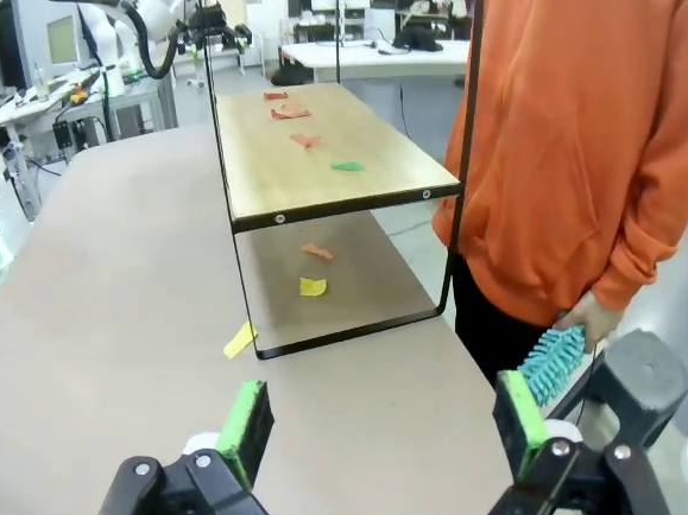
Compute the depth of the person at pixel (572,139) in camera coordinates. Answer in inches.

About 18.6 in.

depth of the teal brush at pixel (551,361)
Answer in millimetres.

I'd estimate 599 mm.

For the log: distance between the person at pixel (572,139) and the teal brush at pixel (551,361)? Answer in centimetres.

Somewhere around 33.2 cm.

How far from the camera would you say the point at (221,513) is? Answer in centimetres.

Depth: 7.7 cm.

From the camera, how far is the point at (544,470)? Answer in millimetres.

It's about 81 mm away.

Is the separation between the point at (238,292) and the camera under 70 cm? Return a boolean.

True

